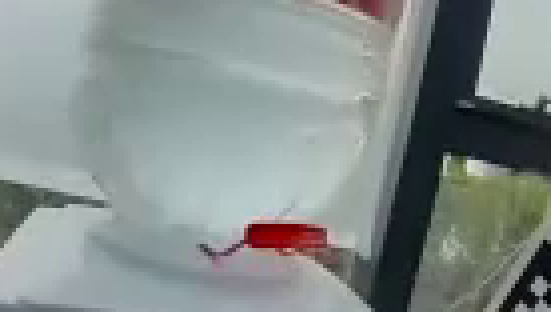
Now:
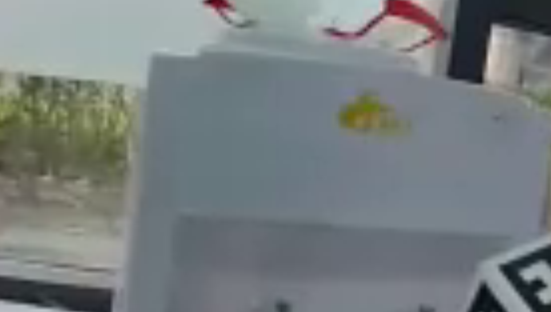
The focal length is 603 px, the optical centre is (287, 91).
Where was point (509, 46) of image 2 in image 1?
[461, 180]
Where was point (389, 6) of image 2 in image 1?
[251, 234]
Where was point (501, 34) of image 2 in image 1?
[454, 167]
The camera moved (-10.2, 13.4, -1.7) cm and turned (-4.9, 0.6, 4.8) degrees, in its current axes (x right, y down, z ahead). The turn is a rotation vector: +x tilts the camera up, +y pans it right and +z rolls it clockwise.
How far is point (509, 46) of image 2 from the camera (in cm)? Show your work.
Match in image 1: (461, 180)
Lens distortion: too large to triangulate
Depth ≈ 119.4 cm
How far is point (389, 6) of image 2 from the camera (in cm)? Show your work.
Match in image 1: (251, 234)
Lens distortion: small
With the camera's turn undone = (251, 234) rotated by (4.9, -0.6, -4.8) degrees = (255, 183)
Shift in y = 183 - 6 = 177 px
Pixels from centre = 183 - 91 = 92 px
Depth = (focal length × move down - pixels from centre × move ahead) / shift = (603 × 13.4 - 92 × (-1.7)) / 177 = (8080.2 - (-156.4)) / 177 = 8236.6 / 177 = 46.5 cm
